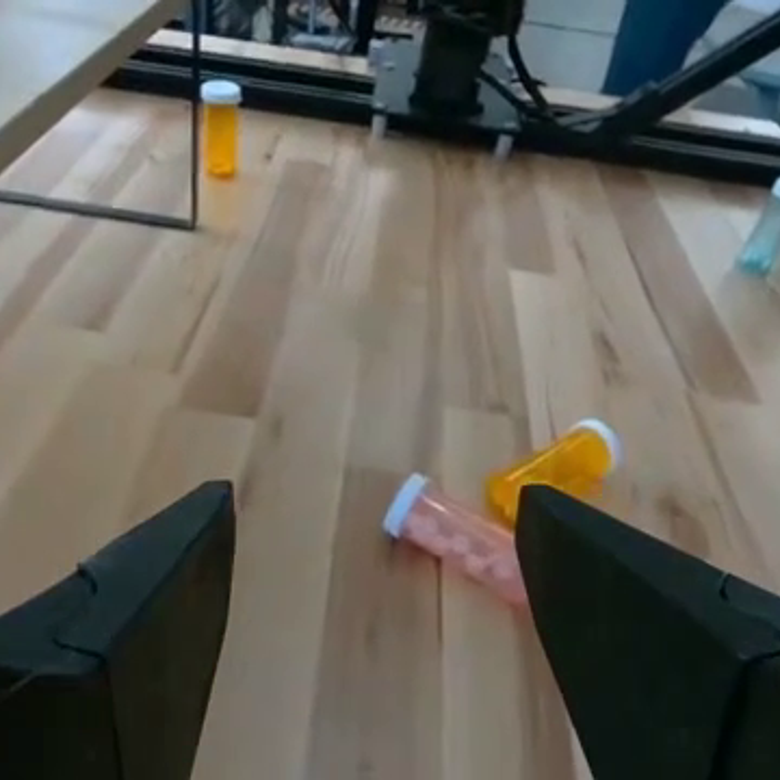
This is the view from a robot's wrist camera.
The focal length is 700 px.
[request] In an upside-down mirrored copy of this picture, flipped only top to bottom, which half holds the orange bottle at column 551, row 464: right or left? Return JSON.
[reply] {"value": "right"}
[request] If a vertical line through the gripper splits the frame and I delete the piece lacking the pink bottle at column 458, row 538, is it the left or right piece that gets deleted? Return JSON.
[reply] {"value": "left"}
